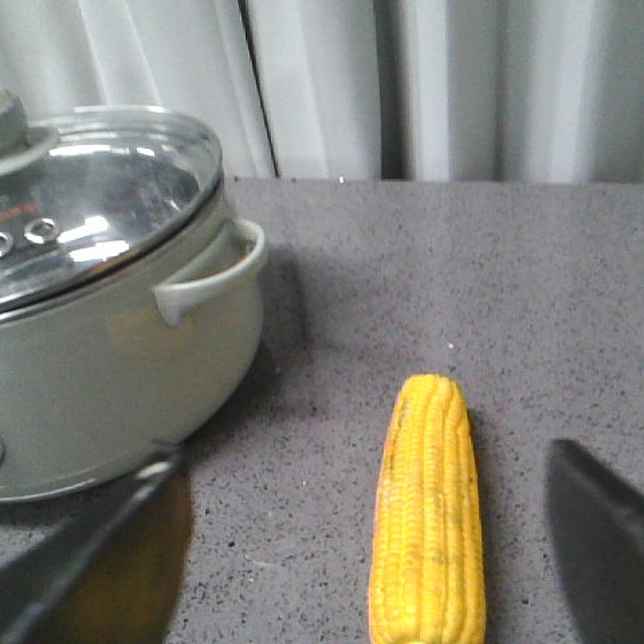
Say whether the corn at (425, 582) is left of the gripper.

No

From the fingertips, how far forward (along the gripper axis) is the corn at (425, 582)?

About 113 mm

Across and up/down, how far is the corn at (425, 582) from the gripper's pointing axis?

25 mm to the right; 128 mm down

